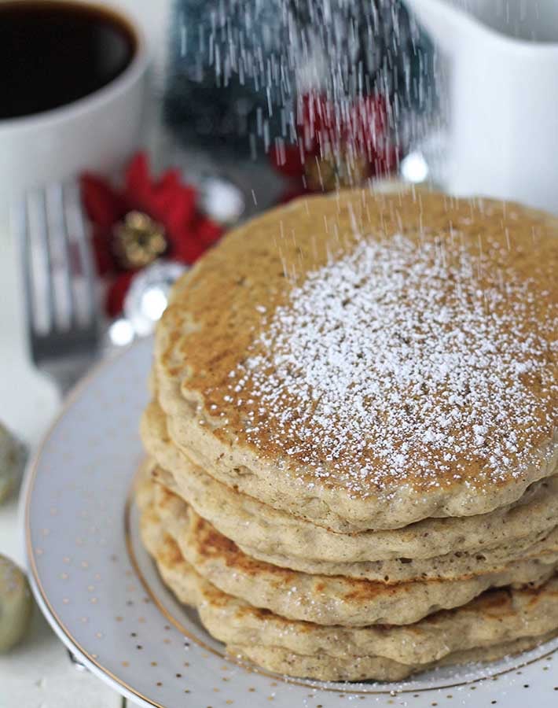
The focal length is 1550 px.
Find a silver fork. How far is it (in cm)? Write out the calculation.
Position in the image: (57, 281)
Edge pixels: (48, 185), (68, 388)
Apparent size = √((68 − 48)² + (388 − 185)²) = 204 px
Physical size ≈ 6.6 cm
Distance from the camera = focal length × physical size / apparent size = 1550 × 6.6 / 204 = 50.1 cm
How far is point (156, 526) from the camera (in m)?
0.41
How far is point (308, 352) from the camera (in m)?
0.39
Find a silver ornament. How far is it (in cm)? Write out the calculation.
Position in the image: (150, 295)
Edge pixels: (131, 331), (169, 260)
Apparent size = √((169 − 131)² + (331 − 260)²) = 81 px
Physical size ≈ 2.6 cm
Distance from the camera = focal length × physical size / apparent size = 1550 × 2.6 / 81 = 49.8 cm
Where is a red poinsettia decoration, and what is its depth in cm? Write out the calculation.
Position in the image: (142, 223)
Edge pixels: (95, 256), (196, 190)
Apparent size = √((196 − 95)² + (256 − 190)²) = 121 px
Physical size ≈ 4.1 cm
Distance from the camera = focal length × physical size / apparent size = 1550 × 4.1 / 121 = 52.5 cm
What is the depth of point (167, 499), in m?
0.41
